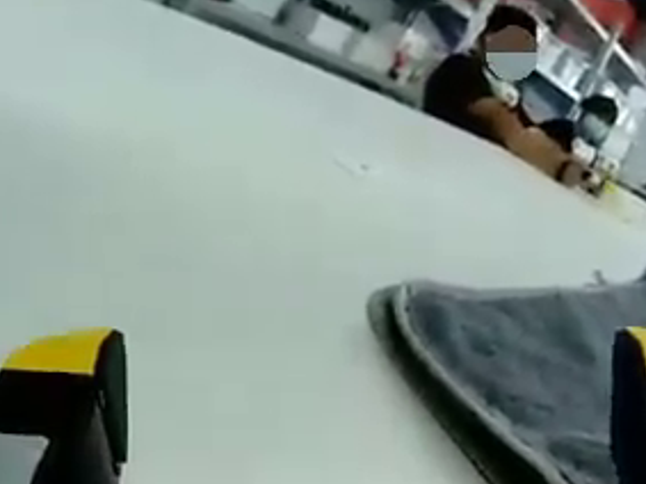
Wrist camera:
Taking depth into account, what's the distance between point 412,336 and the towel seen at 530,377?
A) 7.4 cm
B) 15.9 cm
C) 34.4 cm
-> A)
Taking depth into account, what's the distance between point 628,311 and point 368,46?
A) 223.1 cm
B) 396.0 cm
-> A)
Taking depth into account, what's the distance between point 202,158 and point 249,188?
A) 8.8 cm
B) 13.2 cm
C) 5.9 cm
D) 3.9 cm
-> D)
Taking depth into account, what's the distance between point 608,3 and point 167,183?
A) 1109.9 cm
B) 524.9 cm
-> B)
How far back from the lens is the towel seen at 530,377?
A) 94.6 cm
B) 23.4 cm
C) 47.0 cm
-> B)
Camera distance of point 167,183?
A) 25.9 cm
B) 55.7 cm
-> A)
